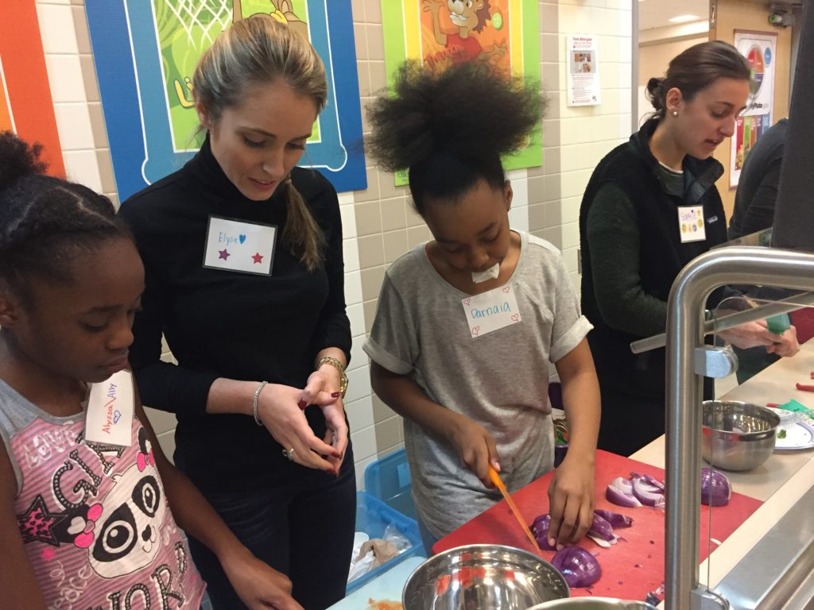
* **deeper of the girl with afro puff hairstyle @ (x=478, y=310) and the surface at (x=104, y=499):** The girl with afro puff hairstyle @ (x=478, y=310)
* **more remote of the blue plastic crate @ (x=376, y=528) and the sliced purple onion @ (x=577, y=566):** The blue plastic crate
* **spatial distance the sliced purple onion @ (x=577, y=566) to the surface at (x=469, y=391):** 0.34 meters
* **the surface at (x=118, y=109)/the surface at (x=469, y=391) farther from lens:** The surface at (x=118, y=109)
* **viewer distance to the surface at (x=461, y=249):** 1.32 meters
